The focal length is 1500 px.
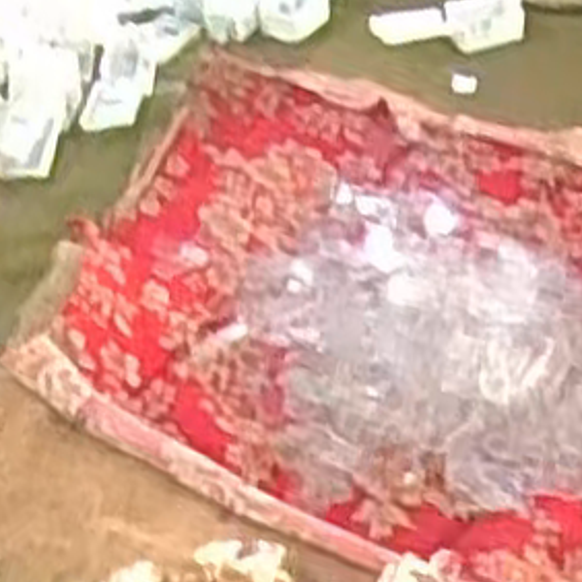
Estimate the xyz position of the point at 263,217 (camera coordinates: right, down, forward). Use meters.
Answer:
(-0.009, -0.023, 0.478)

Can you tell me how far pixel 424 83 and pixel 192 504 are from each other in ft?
0.695

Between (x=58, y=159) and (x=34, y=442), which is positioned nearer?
(x=34, y=442)

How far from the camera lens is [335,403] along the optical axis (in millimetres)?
412

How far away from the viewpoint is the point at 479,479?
38.6cm

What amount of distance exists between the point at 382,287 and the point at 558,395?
0.064 meters

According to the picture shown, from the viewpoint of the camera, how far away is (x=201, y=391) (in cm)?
42.1

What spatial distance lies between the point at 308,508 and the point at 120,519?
4.8 centimetres

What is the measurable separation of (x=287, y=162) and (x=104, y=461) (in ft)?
0.466

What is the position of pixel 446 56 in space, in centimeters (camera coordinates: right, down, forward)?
(5.7, -8.6, 55.7)

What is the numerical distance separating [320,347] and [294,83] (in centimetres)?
12.9

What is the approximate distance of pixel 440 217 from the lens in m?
0.471

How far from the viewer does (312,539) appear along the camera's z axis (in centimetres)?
37.3

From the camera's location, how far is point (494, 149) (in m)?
0.491

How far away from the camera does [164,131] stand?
518 mm

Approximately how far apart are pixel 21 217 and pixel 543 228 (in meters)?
0.173

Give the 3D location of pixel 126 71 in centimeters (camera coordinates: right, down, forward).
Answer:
(-6.0, -8.0, 55.4)

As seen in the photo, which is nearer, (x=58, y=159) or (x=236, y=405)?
(x=236, y=405)

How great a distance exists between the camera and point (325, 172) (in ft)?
1.618

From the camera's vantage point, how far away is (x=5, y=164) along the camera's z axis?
1.699 ft
